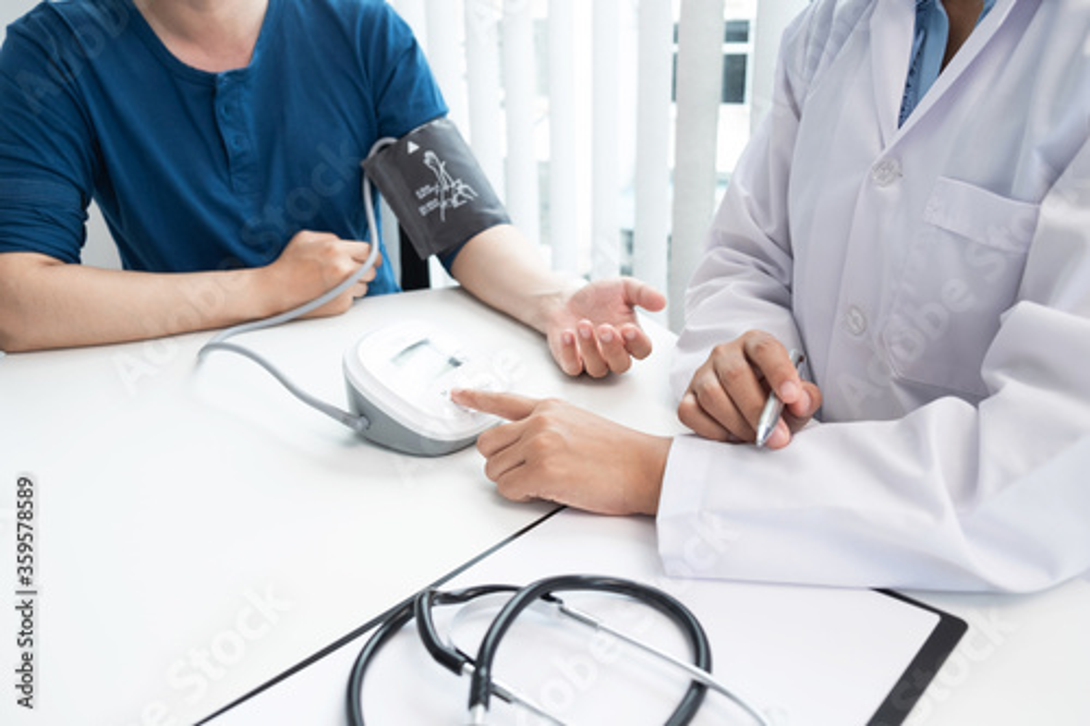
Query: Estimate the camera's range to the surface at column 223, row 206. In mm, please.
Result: 1214
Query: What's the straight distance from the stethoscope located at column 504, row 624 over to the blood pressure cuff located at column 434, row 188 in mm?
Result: 671
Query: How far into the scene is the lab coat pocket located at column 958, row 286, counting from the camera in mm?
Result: 778
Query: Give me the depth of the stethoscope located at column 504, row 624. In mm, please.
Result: 589
